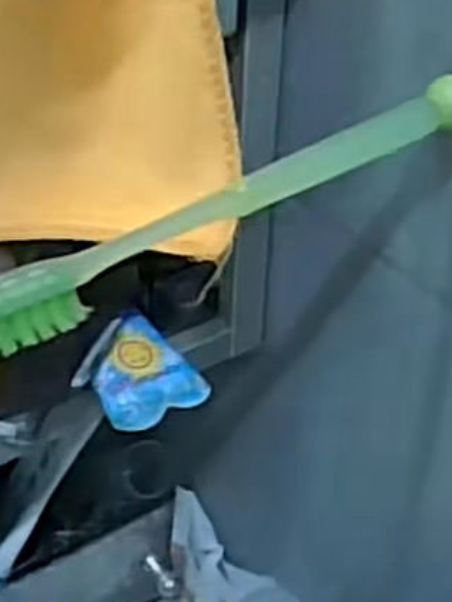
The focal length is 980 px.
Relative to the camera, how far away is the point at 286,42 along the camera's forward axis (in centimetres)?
37.5

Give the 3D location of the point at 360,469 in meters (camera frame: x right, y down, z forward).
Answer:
(0.060, 0.075, 0.445)

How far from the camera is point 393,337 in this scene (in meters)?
0.392

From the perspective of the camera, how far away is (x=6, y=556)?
0.564 metres

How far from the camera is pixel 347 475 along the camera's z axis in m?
0.457

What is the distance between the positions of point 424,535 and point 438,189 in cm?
16.1

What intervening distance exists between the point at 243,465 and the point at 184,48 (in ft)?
1.040

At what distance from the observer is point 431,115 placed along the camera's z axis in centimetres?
28.5

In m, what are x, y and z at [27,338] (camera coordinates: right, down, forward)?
(-0.046, 0.009, 0.227)

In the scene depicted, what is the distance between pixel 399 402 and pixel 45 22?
21.1cm

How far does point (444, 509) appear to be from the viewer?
0.406 meters

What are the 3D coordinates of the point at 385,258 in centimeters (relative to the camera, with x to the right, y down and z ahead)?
(6.1, -1.6, 37.7)

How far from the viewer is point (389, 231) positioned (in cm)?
36.9

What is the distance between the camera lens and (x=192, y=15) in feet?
0.904

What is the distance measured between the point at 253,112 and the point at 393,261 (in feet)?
0.263

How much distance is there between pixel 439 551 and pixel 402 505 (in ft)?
0.078

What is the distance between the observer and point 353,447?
1.455 ft

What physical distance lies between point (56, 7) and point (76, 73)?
0.080 feet
